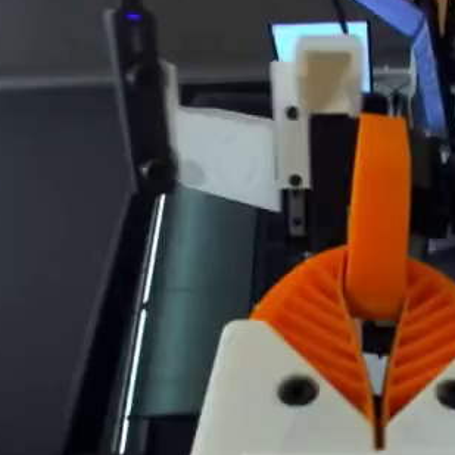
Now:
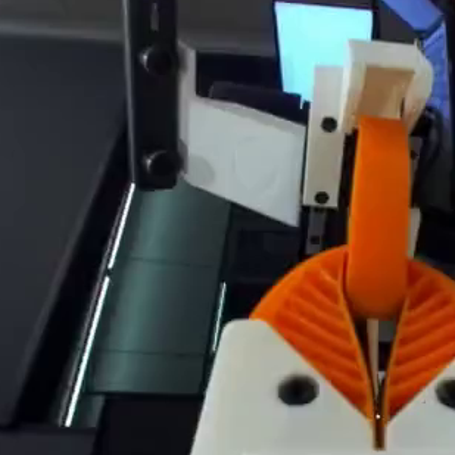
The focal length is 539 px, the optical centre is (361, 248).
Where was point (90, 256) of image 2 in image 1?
[124, 291]
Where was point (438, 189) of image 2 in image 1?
[419, 172]
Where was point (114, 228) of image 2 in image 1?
[144, 264]
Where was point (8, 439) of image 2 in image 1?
out of view
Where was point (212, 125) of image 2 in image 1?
[197, 131]
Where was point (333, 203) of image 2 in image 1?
[307, 185]
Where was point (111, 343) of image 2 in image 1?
[151, 374]
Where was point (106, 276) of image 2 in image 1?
[142, 309]
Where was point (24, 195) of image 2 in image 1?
[57, 238]
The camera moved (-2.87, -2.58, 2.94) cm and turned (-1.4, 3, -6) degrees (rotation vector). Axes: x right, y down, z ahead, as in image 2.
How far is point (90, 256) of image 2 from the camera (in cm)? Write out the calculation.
Same point in image 1: (124, 291)
Lens distortion: small
Corrected for the turn = (124, 291) rotated by (1.4, -3, 6) degrees = (87, 252)
Parallax in y = 252 - 256 = -4 px, too small to triangulate
Depth ≈ 284.6 cm
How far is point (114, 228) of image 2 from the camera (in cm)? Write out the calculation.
Same point in image 1: (144, 264)
Lens distortion: small
Corrected for the turn = (144, 264) rotated by (1.4, -3, 6) degrees = (111, 226)
Parallax in x = 111 - 114 = -3 px, too small to triangulate
Depth ≈ 310.5 cm
